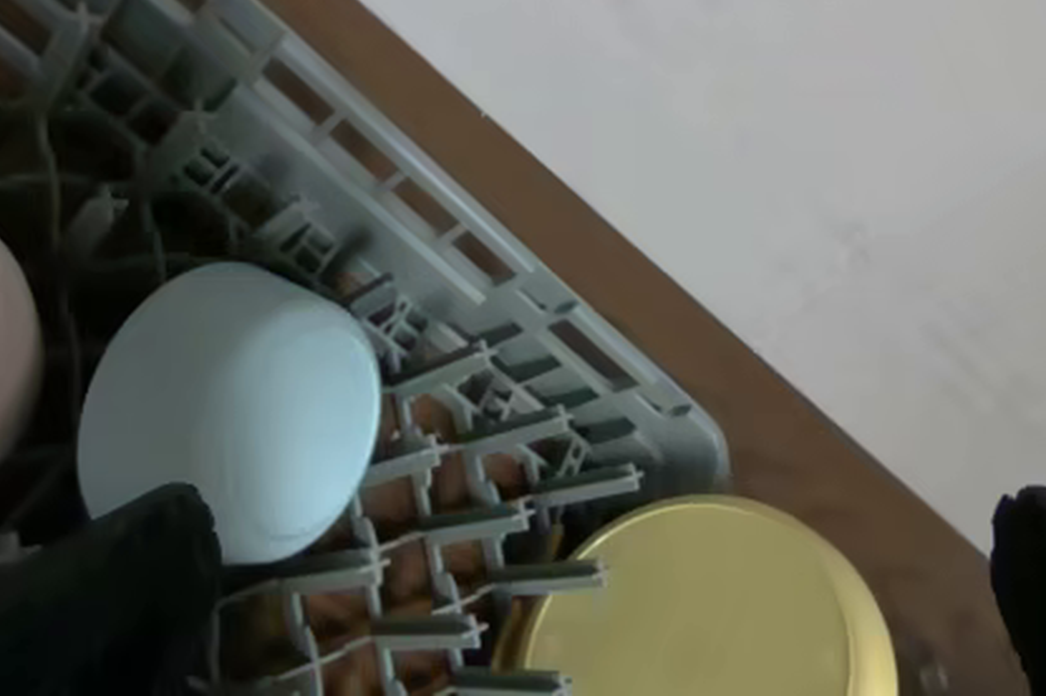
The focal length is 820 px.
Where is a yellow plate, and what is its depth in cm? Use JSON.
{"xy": [734, 609], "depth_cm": 38.2}
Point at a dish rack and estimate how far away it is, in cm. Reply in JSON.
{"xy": [41, 64], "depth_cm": 34.9}
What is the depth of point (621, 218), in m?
0.618
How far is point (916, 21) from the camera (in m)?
0.446
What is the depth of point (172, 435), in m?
0.282
